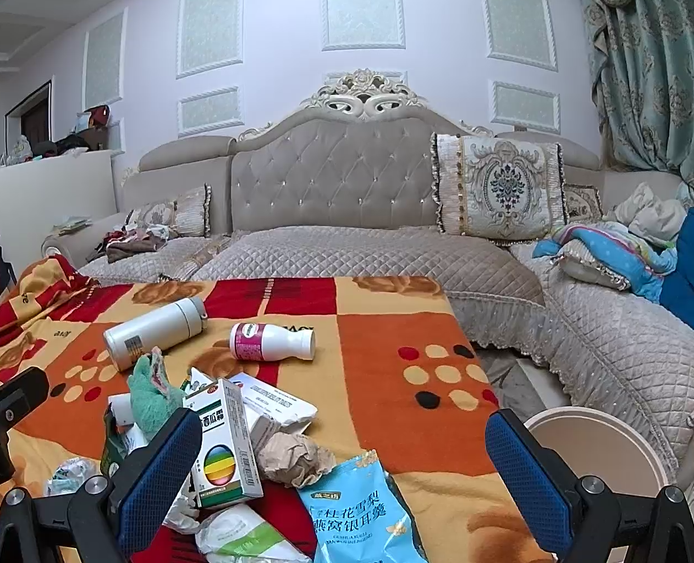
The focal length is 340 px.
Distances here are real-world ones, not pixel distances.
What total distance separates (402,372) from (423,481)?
17.0 centimetres

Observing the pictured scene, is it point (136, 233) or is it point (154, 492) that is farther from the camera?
point (136, 233)

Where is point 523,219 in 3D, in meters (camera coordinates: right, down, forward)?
(0.855, -0.319, 1.480)

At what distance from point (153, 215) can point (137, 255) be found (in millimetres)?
502

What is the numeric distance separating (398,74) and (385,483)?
81.42 inches

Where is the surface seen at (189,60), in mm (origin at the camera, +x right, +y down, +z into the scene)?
(-1025, -1526, 1748)

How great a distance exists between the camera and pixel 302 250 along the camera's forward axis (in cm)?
133.2

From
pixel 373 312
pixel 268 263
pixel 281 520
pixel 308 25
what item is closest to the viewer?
pixel 281 520

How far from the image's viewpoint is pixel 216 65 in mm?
1763

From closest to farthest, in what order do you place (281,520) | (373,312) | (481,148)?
(281,520) → (373,312) → (481,148)

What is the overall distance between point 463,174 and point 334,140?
676 millimetres

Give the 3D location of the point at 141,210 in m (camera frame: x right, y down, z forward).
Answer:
(-1.290, -0.481, 1.834)

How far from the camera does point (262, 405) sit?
325 millimetres

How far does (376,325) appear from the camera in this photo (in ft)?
1.722

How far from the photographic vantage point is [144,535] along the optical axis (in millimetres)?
54

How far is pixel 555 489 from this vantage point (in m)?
0.061

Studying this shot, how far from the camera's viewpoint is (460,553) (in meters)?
0.180

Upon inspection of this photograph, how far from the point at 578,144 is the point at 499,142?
0.733 metres

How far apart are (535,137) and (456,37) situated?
0.773 metres

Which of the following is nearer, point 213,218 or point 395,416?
point 395,416

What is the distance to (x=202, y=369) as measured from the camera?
42.0 centimetres

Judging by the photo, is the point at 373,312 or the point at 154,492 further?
the point at 373,312

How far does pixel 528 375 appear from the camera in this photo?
1143mm
